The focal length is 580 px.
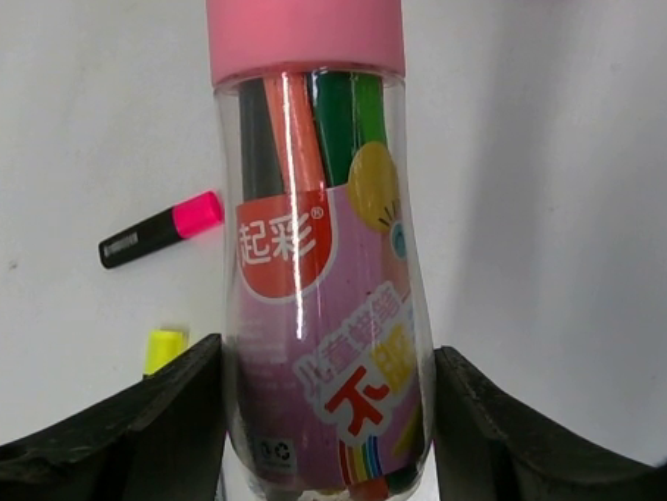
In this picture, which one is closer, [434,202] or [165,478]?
[165,478]

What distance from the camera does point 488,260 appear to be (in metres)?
0.363

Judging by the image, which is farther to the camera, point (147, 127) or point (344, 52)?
point (147, 127)

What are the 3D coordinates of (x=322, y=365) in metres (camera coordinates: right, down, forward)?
(-0.002, 0.023, 0.114)

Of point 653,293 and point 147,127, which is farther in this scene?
point 147,127

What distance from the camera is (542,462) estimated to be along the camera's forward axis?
0.070m

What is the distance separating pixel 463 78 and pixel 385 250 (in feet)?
1.035

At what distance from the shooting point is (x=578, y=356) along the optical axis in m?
0.331

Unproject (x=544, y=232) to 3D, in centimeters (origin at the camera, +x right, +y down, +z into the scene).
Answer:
(13.1, -1.1, 35.6)

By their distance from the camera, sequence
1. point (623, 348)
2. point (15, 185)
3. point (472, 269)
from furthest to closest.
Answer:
point (15, 185), point (472, 269), point (623, 348)

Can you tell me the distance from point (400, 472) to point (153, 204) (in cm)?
38.6

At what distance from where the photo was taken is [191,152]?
1.516ft

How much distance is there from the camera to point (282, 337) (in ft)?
0.380

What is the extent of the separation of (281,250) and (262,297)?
11 millimetres

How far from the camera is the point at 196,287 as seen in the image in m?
0.430

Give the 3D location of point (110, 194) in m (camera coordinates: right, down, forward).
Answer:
(-0.181, -0.045, 0.479)

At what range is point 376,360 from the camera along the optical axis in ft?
0.379

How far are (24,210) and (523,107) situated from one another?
41.6 cm

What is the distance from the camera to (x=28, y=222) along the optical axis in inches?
19.76

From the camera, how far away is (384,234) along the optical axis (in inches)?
4.67

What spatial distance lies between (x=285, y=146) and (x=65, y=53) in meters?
0.508

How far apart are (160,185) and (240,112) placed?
365mm

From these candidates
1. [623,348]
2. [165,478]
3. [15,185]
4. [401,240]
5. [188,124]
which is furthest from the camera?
[15,185]
